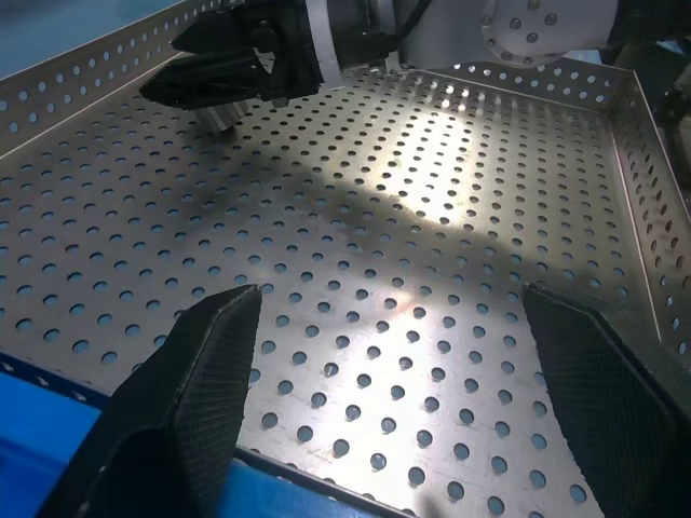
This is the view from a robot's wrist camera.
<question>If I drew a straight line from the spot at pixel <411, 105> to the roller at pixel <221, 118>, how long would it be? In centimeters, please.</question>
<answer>About 16.4 centimeters</answer>
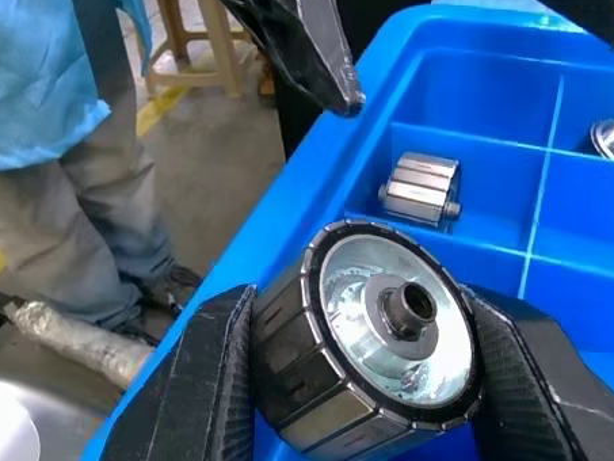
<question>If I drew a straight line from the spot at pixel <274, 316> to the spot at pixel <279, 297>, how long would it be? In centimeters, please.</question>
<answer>About 0.3 centimeters</answer>
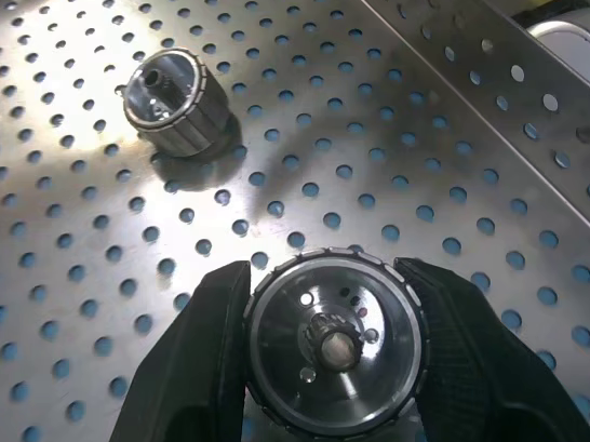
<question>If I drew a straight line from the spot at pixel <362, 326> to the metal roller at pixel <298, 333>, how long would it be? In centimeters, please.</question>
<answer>About 1.3 centimeters</answer>
